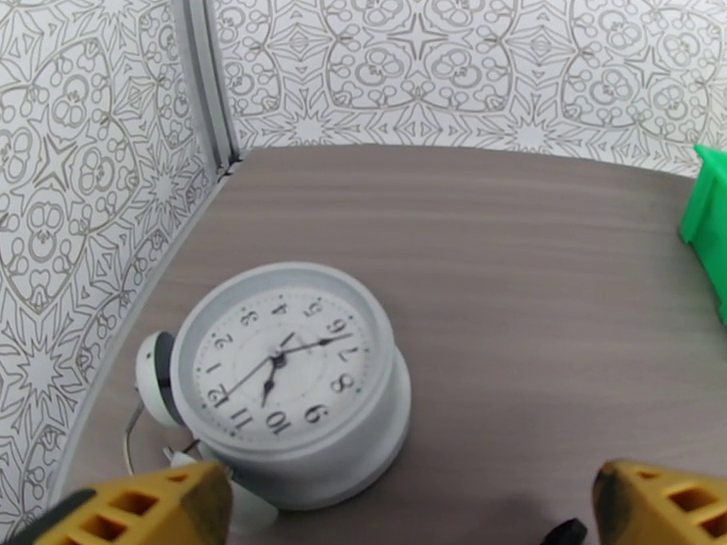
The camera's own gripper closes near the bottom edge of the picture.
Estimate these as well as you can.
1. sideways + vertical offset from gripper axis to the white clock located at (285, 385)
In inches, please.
left: 2.0 / down: 1.1
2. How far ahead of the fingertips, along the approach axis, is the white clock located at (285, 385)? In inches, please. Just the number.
2.8
